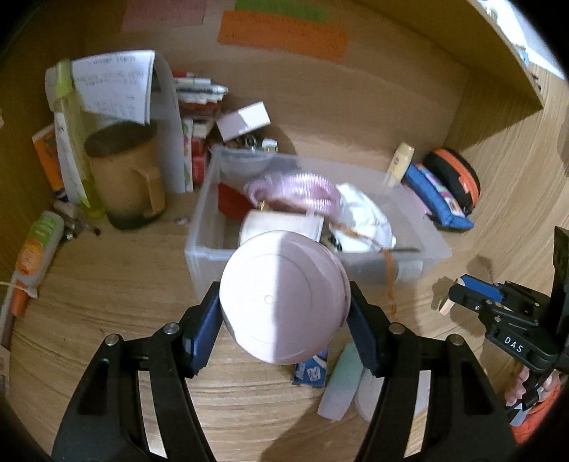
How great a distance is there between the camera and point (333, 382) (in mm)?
142

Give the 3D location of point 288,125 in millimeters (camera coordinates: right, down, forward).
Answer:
(7, -185, 356)

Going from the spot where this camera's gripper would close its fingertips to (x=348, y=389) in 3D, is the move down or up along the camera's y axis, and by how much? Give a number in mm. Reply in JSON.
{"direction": "down", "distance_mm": 93}

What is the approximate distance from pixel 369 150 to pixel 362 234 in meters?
0.27

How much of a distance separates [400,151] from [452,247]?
217mm

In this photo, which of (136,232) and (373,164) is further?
(373,164)

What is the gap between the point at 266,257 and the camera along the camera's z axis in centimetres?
9.0

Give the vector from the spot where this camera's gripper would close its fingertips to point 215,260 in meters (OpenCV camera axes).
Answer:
(-0.045, -0.015, 0.006)

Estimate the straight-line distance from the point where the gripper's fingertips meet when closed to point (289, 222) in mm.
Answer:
68

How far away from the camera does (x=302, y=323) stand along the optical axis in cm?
8.0

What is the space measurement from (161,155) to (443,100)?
1.828ft

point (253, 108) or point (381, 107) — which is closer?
point (253, 108)

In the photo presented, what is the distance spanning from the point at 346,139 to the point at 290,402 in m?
0.42

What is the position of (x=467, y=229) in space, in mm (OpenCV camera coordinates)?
(401, -1, 354)

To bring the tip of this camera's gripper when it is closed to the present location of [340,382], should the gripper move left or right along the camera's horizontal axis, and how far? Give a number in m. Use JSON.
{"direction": "right", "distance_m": 0.045}

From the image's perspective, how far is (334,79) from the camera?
302mm

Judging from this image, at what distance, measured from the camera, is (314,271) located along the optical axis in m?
0.08

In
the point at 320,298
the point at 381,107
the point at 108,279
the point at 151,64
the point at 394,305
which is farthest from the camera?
the point at 381,107

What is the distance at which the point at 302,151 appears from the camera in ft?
1.30

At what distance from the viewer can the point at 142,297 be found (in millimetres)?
170

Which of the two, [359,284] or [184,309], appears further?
[359,284]

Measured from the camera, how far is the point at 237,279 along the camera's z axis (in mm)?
92

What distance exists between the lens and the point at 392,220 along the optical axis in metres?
0.30

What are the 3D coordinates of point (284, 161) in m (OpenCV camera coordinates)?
(0.000, -0.085, 0.262)

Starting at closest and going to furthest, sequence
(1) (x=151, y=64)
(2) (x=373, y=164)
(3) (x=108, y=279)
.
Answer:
(1) (x=151, y=64) < (3) (x=108, y=279) < (2) (x=373, y=164)

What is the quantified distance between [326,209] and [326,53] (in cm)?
28.2

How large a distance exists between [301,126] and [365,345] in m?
0.37
